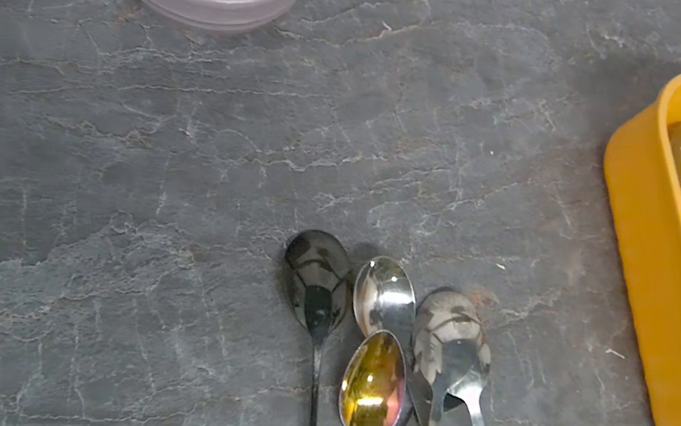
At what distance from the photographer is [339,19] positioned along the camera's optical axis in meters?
0.340

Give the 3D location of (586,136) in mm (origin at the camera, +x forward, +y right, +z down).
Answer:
(375, 182, -53)

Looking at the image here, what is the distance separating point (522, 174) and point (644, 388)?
5.80 inches

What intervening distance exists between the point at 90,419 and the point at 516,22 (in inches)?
14.13

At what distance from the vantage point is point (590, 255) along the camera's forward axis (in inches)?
13.76

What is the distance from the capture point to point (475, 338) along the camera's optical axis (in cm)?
30.6

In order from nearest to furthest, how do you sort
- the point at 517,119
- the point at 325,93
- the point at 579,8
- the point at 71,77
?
the point at 71,77 → the point at 325,93 → the point at 517,119 → the point at 579,8

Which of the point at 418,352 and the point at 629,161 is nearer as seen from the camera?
the point at 418,352

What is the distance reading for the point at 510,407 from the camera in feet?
1.012

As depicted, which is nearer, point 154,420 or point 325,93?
point 154,420

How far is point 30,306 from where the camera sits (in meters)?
0.253

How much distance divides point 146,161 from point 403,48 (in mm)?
179

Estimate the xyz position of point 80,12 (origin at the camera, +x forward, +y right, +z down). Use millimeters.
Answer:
(292, -145, -106)

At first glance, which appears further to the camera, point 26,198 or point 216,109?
point 216,109

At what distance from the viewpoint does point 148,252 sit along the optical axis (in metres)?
0.273

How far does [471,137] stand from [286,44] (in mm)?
134

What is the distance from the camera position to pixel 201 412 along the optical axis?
263 millimetres

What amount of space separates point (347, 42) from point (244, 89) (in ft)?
0.252

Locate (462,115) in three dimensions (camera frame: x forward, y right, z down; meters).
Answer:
(0.349, 0.084, -0.063)

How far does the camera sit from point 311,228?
0.300 m

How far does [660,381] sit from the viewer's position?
0.319 metres

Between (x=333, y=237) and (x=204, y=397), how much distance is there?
10.0cm

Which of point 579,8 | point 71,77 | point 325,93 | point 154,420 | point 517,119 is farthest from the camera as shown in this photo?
point 579,8
